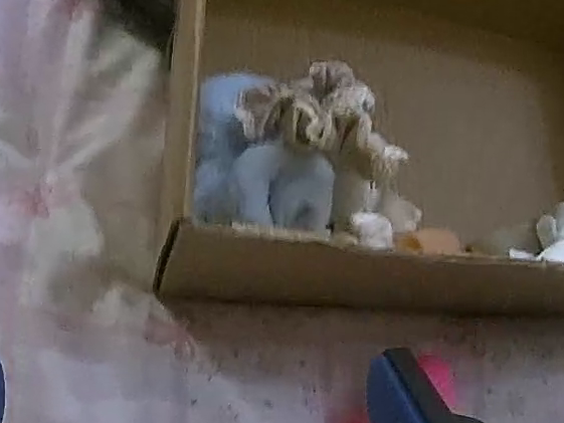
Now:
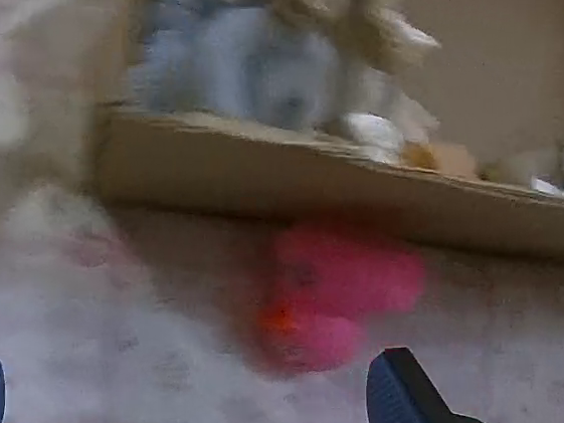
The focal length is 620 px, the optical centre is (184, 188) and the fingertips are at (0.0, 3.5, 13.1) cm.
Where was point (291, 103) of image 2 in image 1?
[304, 212]
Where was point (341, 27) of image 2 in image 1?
[335, 152]
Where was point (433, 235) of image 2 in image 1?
[428, 304]
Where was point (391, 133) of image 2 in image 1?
[386, 225]
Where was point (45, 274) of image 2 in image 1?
[125, 353]
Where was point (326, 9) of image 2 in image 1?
[322, 141]
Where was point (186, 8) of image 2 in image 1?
[221, 143]
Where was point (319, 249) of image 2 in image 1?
[336, 322]
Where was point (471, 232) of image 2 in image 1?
[459, 298]
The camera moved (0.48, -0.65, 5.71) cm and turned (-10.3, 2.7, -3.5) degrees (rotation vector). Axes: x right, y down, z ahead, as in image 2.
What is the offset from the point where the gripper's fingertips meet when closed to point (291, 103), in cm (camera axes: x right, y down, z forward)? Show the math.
Same point in image 1: (304, 212)
Lens distortion: too large to triangulate
Depth: about 15.8 cm
Right of the camera = (x - centre x) * depth / focal length = (291 - 184) * 15.8 / 620 = 2.7 cm
Down from the camera = (y - centre y) * depth / focal length = (103 - 188) * 15.8 / 620 = -2.2 cm
Offset = (right, down, depth) - fingertips = (2.7, -2.2, 15.8) - (0.0, 3.5, 13.1) = (2.7, -5.7, 2.7) cm
Is that point where the fingertips would close? no
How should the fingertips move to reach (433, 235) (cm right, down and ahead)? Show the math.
Same point in image 1: (428, 304)
Lens distortion: too large to triangulate
Depth: about 17.7 cm
Right of the camera: about 7.6 cm
Down from the camera: about 1.4 cm
Offset = (right, down, depth) - fingertips = (7.6, 1.4, 17.7) - (0.0, 3.5, 13.1) = (7.6, -2.1, 4.6) cm
Is that point where the fingertips would close? no
